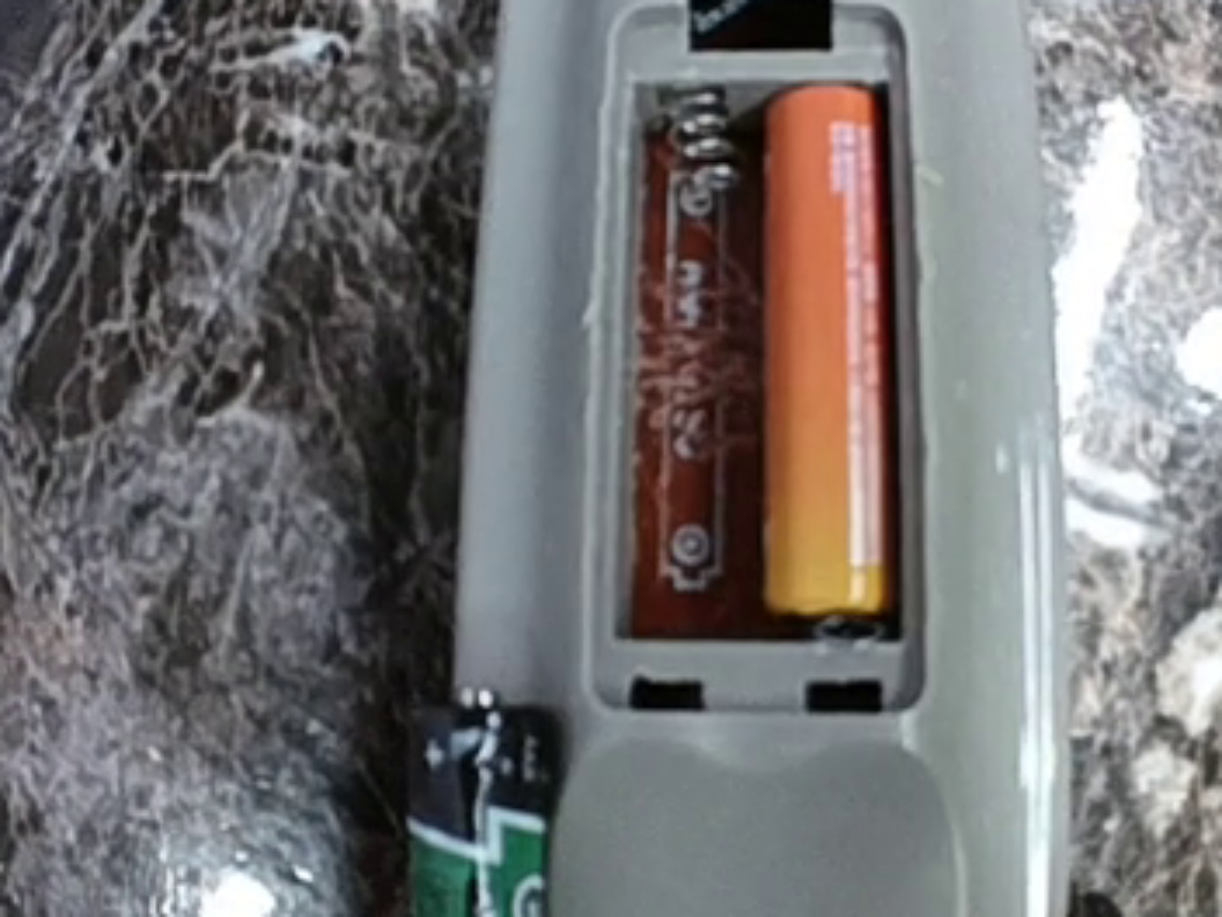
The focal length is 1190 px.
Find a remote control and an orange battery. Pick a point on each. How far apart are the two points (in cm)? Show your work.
Remote control: pixel (758, 890), depth ≈ 7.5 cm
Orange battery: pixel (827, 352), depth ≈ 8.3 cm
Difference across the image ≈ 3.7 cm
Depth difference = 8.3 - 7.5 = 0.8 cm
Distance = sqrt(difference across the image^2 + depth difference^2) = sqrt(3.7^2 + 0.8^2) = 3.8 cm
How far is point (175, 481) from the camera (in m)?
0.111
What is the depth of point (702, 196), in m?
0.090
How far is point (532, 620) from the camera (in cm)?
8.0
